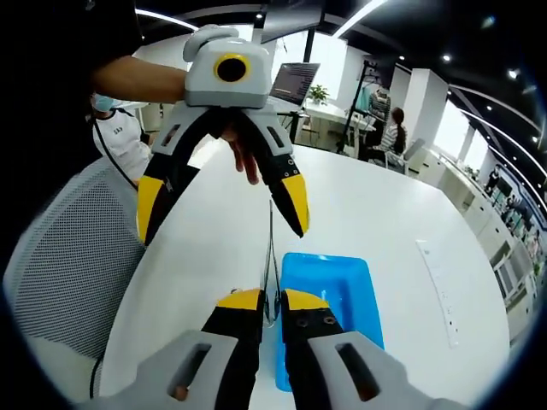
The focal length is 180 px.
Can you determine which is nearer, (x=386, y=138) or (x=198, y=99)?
(x=198, y=99)

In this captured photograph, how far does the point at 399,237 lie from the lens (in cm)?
35.8

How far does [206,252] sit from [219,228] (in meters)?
0.05

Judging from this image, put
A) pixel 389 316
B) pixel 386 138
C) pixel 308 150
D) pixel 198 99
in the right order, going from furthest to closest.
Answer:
pixel 386 138, pixel 308 150, pixel 389 316, pixel 198 99

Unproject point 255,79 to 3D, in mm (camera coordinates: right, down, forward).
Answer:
(-16, -108, 123)

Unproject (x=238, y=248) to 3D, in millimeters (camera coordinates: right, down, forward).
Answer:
(-57, 63, 278)

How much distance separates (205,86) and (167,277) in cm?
24.2

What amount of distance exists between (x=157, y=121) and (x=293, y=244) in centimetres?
376.7

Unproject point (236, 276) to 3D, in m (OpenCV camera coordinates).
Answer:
(-0.055, 0.096, 0.241)

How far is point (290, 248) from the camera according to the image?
11.68 inches

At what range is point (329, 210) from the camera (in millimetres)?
392

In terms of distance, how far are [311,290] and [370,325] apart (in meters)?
0.10

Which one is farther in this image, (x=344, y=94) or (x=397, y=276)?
(x=344, y=94)

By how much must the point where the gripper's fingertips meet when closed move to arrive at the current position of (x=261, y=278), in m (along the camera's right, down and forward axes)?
(-0.022, 0.038, 0.120)

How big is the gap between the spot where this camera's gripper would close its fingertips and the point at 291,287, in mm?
124

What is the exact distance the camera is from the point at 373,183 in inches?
21.68

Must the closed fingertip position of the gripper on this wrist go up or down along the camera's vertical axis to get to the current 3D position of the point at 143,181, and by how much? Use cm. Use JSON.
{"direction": "up", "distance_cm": 8.2}

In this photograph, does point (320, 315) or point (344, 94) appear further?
point (344, 94)

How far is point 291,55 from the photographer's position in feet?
9.28

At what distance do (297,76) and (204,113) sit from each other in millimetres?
774

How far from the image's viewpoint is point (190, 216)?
1.024 ft

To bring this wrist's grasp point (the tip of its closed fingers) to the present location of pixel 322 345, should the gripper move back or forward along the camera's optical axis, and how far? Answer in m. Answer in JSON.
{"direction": "back", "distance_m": 0.075}

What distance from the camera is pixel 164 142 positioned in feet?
0.39

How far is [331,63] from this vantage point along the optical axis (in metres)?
2.88

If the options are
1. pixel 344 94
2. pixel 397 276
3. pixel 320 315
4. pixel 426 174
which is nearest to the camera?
pixel 320 315

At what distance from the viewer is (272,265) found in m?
0.27

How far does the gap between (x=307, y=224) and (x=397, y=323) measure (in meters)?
0.25
